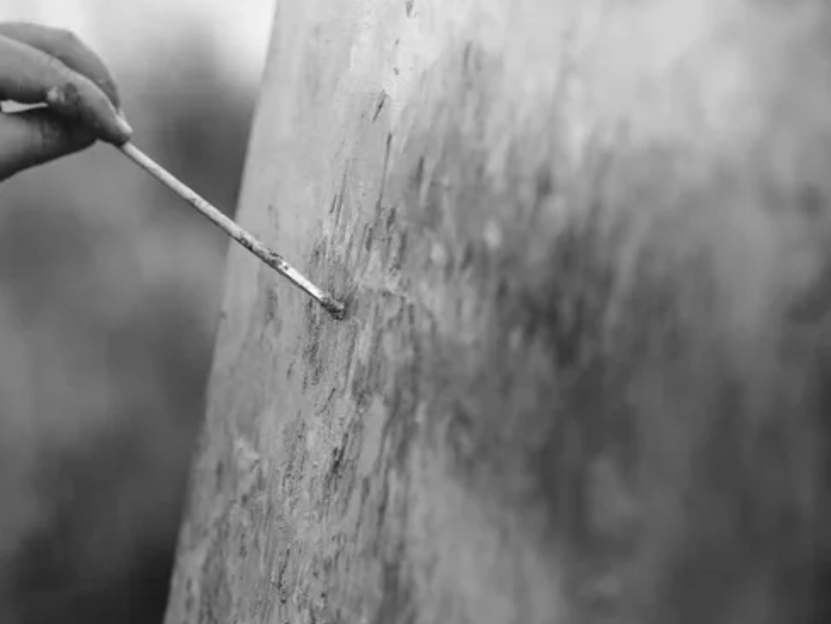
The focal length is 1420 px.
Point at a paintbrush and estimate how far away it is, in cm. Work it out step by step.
Location: (199, 203)
Opposite edges: (53, 90), (342, 315)
Span in pixels = √((342 − 53)² + (315 − 90)²) = 366 px
Physical span ≈ 15.5 cm
Depth = focal length × physical span ÷ span in pixels = 1420 × 15.5 ÷ 366 = 60.1 cm
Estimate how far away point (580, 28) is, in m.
0.407
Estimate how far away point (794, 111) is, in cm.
37.5
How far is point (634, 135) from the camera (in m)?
0.395
